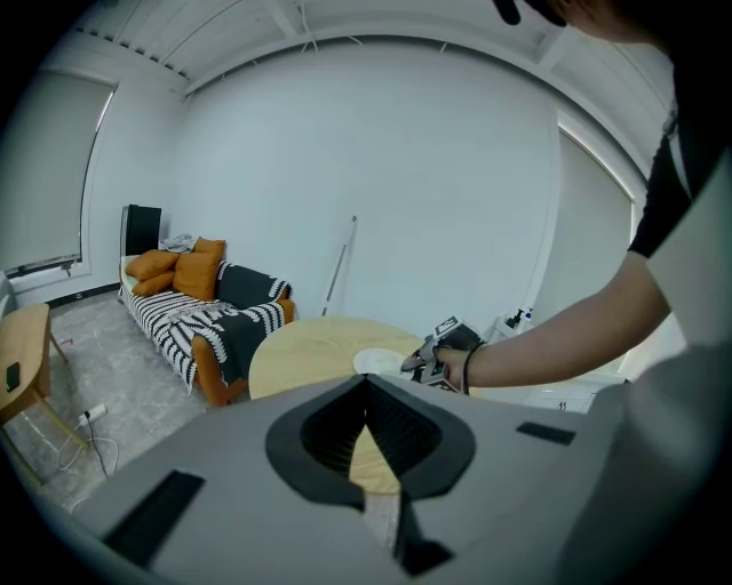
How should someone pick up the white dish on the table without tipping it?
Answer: Grip the rim and keep it level.
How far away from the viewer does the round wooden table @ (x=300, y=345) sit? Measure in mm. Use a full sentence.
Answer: The range from the camera to the round wooden table @ (x=300, y=345) is 422 millimetres.
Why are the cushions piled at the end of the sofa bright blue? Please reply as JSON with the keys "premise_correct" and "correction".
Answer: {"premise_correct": false, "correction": "The cushions are orange-brown, not bright blue."}
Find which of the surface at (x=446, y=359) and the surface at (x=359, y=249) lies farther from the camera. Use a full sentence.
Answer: In this photo, of the surface at (x=446, y=359) and the surface at (x=359, y=249), the more distant one is the surface at (x=359, y=249).
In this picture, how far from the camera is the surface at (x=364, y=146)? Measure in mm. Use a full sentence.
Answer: The surface at (x=364, y=146) is at a depth of 823 millimetres.
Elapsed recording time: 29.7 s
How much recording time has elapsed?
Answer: 29.7 s
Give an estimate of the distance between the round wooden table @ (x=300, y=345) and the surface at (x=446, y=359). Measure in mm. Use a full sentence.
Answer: The distance separating the round wooden table @ (x=300, y=345) and the surface at (x=446, y=359) is roughly 345 millimetres.
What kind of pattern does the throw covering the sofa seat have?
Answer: Black and white stripes
